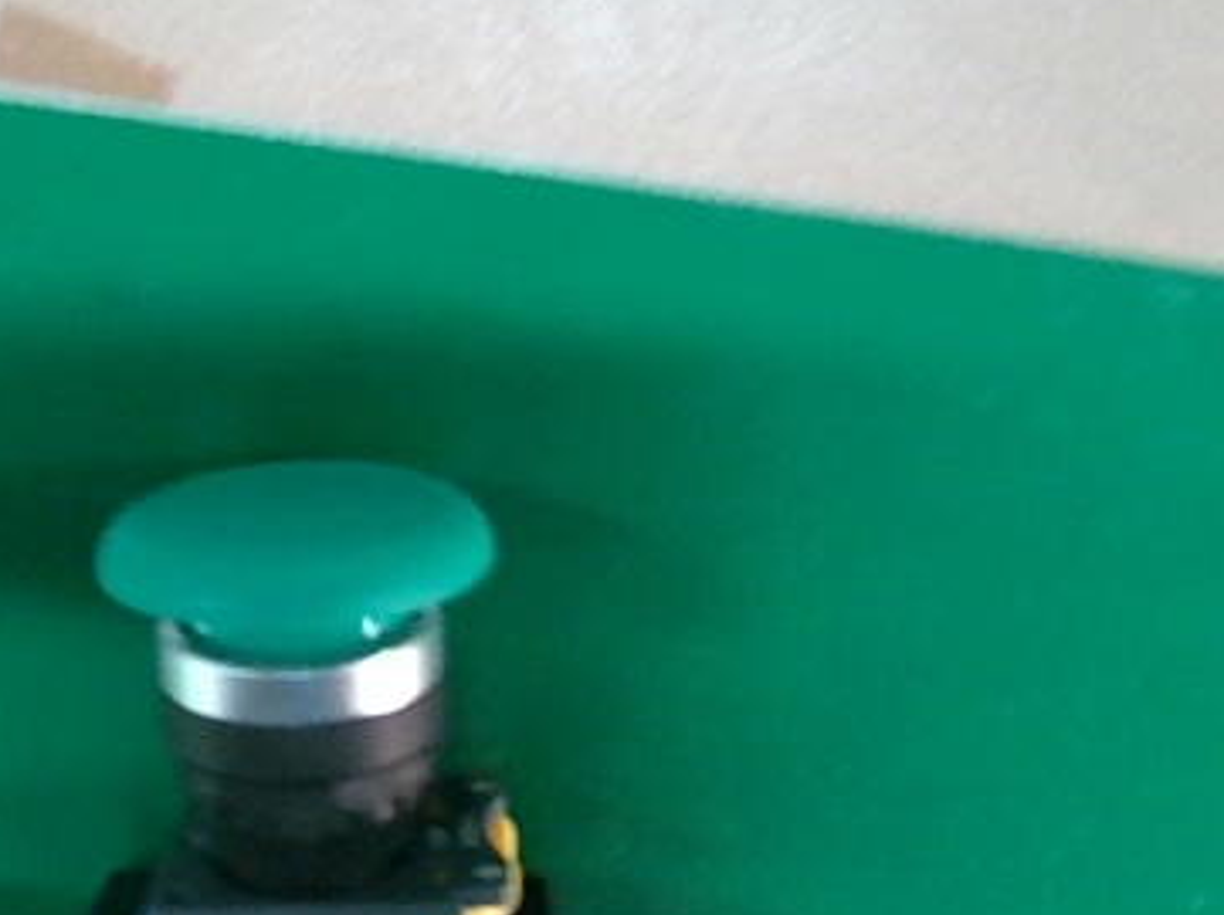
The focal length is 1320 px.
the green button size along longest axis: 4 cm
distance from camera to the green button: 13 cm
